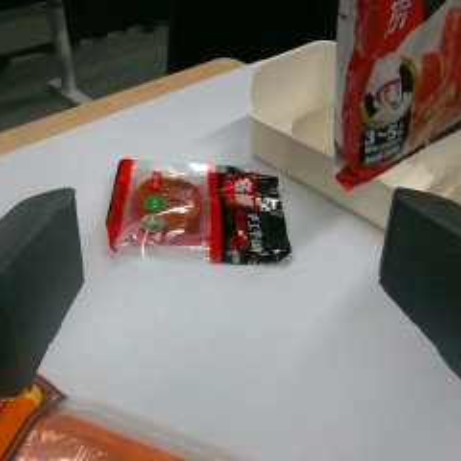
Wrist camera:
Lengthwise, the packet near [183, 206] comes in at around 152mm.
